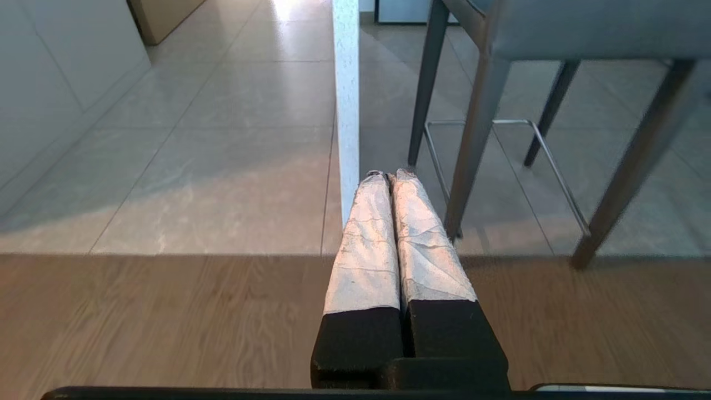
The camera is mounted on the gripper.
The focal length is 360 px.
closer to camera: the spot at [690, 300] or the spot at [433, 138]? Answer: spot at [690, 300]
The spot at [198, 81] is how far from the camera, in m? Answer: 1.72
distance camera the spot at [294, 201]
Answer in m. Answer: 1.12
Roughly how far is the spot at [25, 358] from the spot at [184, 149] in the actual scene, in m? Answer: 0.77
